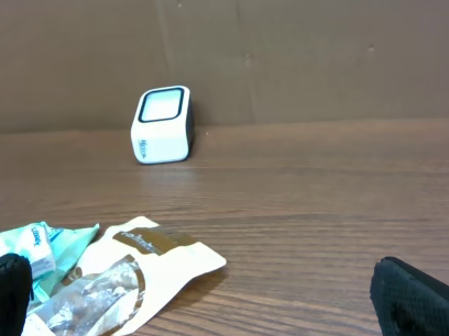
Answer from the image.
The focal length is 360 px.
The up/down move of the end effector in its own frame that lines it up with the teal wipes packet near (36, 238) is 0.15 m down.
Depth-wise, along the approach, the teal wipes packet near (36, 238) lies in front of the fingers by 0.19 m.
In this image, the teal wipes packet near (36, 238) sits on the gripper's left.
